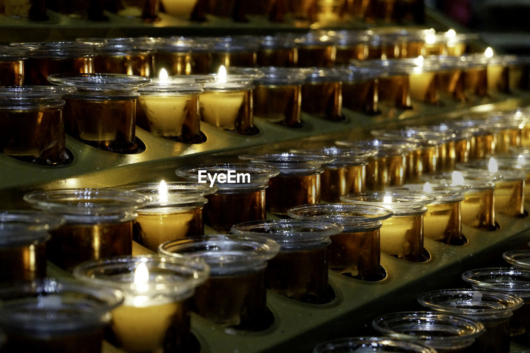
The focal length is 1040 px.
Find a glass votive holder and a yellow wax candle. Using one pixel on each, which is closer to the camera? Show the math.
Glass votive holder: at (149, 298), depth ≈ 55.0 cm
Yellow wax candle: at (167, 226), depth ≈ 66.1 cm
Depths: 55.0 < 66.1
Closer: glass votive holder
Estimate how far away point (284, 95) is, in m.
0.879
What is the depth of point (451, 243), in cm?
86.7
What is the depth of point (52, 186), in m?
0.657
